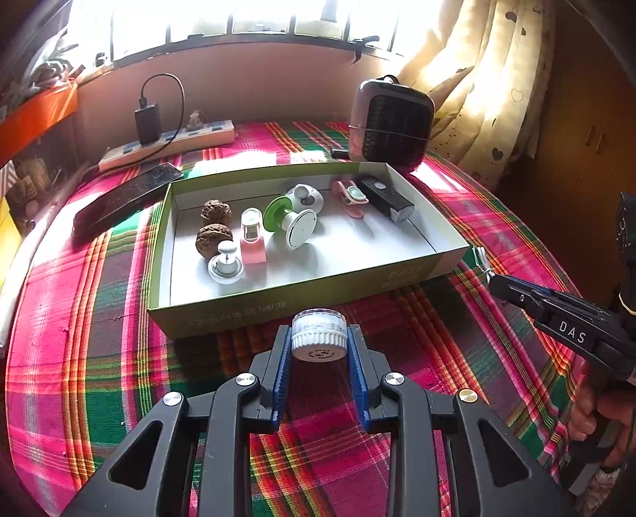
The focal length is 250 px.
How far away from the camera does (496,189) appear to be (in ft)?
2.591

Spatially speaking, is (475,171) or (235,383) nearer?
(235,383)

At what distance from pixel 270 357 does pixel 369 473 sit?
0.090 m

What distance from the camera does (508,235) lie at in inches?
10.96

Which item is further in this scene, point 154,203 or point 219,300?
point 154,203

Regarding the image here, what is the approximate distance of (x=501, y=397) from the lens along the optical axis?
0.128 m

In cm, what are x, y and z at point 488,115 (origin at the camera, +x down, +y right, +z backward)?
(-50.5, 55.6, -53.1)

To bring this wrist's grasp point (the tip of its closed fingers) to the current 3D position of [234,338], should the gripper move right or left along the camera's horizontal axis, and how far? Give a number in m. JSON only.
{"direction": "left", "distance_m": 0.052}

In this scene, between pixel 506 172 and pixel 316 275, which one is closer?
pixel 316 275

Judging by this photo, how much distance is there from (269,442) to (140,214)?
0.826 feet

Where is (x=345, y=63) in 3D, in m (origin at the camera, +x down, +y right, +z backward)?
(-0.502, 0.067, -0.435)

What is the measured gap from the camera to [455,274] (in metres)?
0.207

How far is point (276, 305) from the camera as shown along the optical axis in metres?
0.141

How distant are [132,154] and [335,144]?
0.354 m

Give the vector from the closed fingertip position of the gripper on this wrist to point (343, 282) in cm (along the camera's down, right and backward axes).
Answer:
(-2.8, 1.6, -1.6)

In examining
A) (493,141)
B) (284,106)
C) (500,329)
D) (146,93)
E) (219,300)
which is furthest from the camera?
(493,141)

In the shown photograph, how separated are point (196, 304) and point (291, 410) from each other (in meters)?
0.078

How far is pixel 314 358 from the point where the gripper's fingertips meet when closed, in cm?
1.9

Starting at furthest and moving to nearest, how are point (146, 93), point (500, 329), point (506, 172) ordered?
point (506, 172)
point (146, 93)
point (500, 329)

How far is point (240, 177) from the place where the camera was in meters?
0.218

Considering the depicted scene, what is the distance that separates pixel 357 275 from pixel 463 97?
68.6 centimetres

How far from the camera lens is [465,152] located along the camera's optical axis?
0.623 metres

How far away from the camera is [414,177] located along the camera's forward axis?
13.39 inches

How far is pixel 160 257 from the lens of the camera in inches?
5.78

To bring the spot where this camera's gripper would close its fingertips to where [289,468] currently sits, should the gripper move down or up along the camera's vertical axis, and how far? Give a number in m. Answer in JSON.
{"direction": "down", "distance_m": 0.070}

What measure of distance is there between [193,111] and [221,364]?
1.747 feet

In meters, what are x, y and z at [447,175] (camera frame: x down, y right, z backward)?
(-0.175, 0.239, -0.383)
